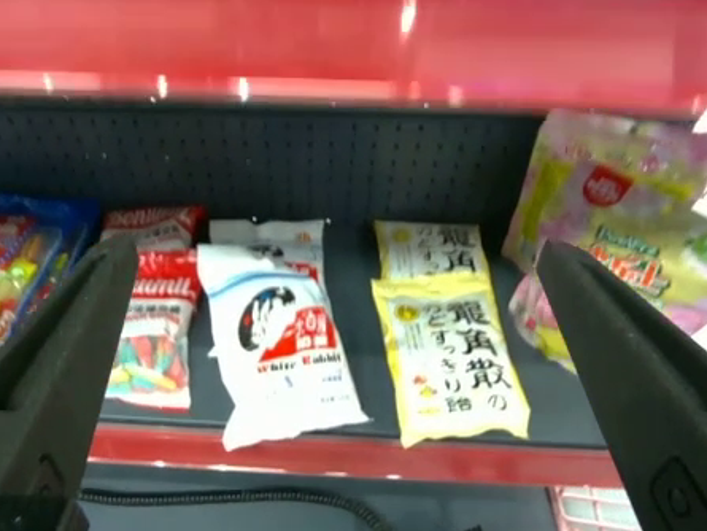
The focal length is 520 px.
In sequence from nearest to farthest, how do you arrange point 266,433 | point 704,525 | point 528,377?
point 704,525 < point 266,433 < point 528,377

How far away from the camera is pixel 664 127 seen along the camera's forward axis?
50.5 cm

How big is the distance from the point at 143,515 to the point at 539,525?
0.577m

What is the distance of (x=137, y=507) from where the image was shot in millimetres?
716

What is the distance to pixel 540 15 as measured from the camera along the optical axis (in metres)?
0.192

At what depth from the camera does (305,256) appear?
0.568 metres

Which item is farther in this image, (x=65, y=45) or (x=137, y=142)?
(x=137, y=142)

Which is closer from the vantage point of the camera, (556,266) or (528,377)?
(556,266)

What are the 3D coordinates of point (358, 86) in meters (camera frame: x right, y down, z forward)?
(0.001, -0.067, 0.196)

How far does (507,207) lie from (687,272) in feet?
0.713

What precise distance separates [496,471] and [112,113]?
1.674ft

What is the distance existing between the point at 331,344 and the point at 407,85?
312mm

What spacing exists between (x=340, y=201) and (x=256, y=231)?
104 millimetres

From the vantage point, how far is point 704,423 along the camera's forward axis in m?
0.080

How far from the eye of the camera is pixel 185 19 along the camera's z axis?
0.187 metres

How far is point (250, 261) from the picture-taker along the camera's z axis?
0.493 metres

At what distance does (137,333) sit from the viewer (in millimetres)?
474

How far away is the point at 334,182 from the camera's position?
0.584 m

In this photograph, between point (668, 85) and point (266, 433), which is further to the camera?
point (266, 433)

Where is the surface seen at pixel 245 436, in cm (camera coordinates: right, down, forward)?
(-9.2, 14.5, 42.8)

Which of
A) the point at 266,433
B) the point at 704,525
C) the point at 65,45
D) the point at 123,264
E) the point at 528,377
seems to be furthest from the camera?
the point at 528,377

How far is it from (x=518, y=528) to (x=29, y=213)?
0.783 meters

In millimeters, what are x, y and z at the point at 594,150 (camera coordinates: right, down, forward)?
(225, -108, 511)
